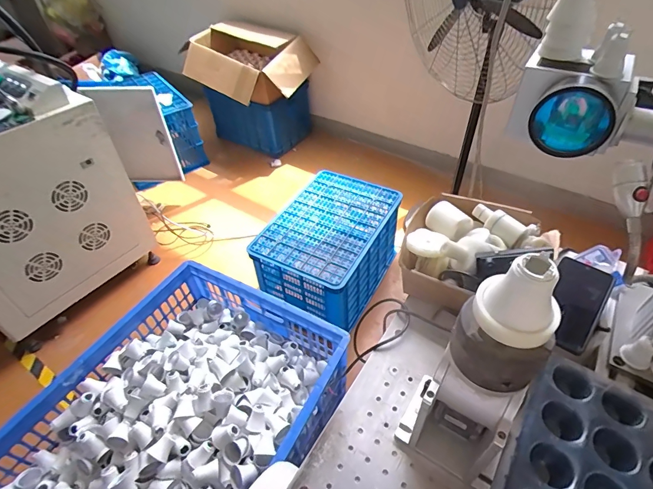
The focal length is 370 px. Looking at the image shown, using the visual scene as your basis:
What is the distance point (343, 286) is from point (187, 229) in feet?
3.786

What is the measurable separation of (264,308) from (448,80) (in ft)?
3.759

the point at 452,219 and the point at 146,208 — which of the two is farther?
the point at 146,208

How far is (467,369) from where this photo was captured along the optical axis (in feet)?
1.095

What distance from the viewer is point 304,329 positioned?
1173 mm

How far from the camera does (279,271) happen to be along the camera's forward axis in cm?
143.4

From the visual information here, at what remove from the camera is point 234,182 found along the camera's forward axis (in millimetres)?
2459

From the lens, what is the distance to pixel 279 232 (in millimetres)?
1471

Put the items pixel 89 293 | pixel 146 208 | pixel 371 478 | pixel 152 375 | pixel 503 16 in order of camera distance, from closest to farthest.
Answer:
pixel 371 478 → pixel 152 375 → pixel 503 16 → pixel 89 293 → pixel 146 208

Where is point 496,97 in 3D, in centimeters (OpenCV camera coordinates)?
(64.3, -55.6, 141.1)

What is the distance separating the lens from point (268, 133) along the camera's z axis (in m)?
2.459

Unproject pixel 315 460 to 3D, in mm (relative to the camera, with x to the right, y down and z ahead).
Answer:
(-13, 272, 468)

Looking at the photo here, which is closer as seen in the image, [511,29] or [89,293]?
[511,29]

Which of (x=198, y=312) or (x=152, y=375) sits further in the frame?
(x=198, y=312)

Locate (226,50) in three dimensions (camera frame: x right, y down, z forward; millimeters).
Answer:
(-687, -1327, 2564)

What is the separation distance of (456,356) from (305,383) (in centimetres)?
80.2

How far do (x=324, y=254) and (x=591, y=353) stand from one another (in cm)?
94.7

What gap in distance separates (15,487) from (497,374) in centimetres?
122.8

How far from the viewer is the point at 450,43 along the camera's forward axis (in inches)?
52.89

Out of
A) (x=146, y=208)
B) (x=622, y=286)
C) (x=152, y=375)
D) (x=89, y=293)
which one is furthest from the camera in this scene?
(x=146, y=208)

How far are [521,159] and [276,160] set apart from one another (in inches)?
60.42

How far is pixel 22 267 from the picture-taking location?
1.410 m

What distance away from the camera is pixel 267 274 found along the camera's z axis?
4.875 ft
